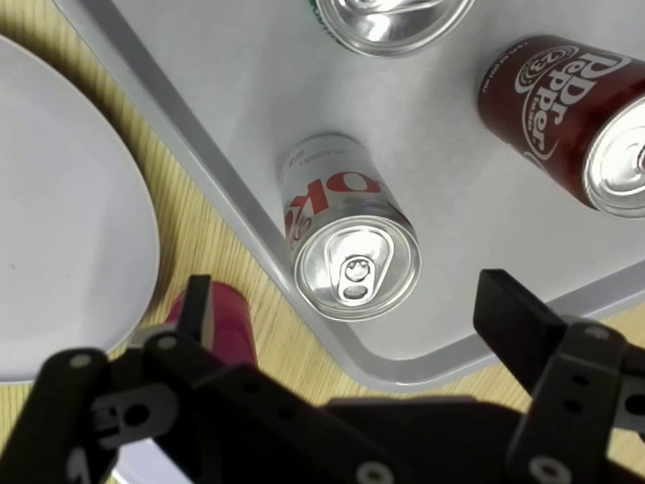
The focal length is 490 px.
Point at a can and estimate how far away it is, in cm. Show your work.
Position in the image: (578, 103)
Edges: (566, 190), (605, 50)
Apparent size = sqrt((605 - 566)**2 + (190 - 50)**2) = 145 px
Physical size ~ 6.4 cm
Depth = focal length * physical size / apparent size = 490 * 6.4 / 145 = 21.6 cm
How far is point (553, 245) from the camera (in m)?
0.324
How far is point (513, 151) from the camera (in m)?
0.292
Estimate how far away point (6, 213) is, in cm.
31.8
